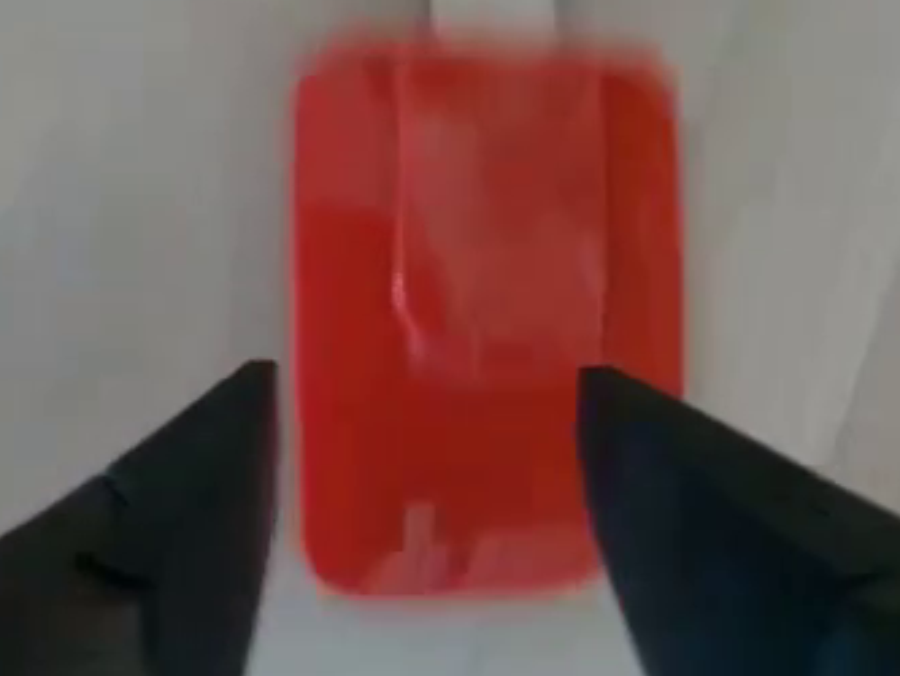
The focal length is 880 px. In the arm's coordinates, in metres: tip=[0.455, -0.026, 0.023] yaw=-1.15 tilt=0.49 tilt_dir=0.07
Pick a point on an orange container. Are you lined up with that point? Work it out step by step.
Orange container: at (487, 250)
Going straight down, the gripper lands at: (426, 403)
Gap right in the picture ≈ 0.008 m
Gap up in the picture ≈ 0.020 m
Picture right, in the arm's axes = (cos(yaw), sin(yaw)) = (cos(-1.15), sin(-1.15)) = (0.408, -0.913)
Picture up, in the arm's axes = (-sin(yaw), cos(yaw)) = (0.913, 0.408)
Move = gap right × picture right + gap up × picture up = 0.008 × (0.408, -0.913) + 0.020 × (0.913, 0.408) = (0.022, 0.001) m
Target = tip + move = (0.455, -0.026) + (0.022, 0.001) = (0.477, -0.025) m
Length of the move = √(0.022² + 0.001²) = 0.022 m
Lined up (within 0.02 m)? 0.022 ≥ 0.02, so no
